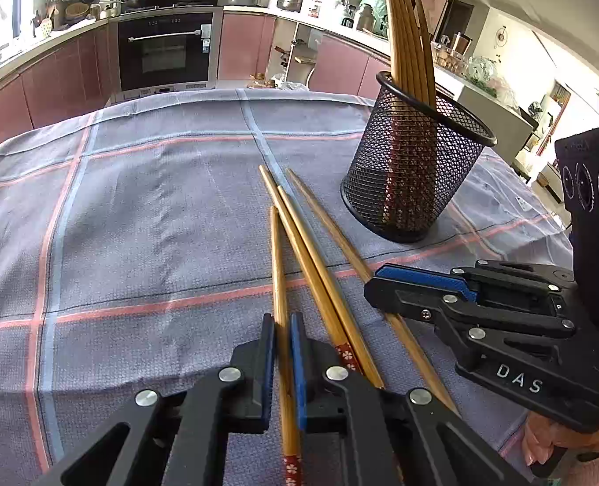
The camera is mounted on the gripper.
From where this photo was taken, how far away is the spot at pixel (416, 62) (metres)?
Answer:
0.150 m
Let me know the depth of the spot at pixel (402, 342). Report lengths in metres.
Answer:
0.135 m
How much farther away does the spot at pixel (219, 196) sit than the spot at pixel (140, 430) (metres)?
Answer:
0.127 m
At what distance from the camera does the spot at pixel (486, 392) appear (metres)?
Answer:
0.121 m
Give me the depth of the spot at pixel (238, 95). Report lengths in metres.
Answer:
0.262 m
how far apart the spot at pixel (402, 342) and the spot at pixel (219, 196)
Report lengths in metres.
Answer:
0.145 m
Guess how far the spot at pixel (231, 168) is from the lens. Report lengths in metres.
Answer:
0.195 m
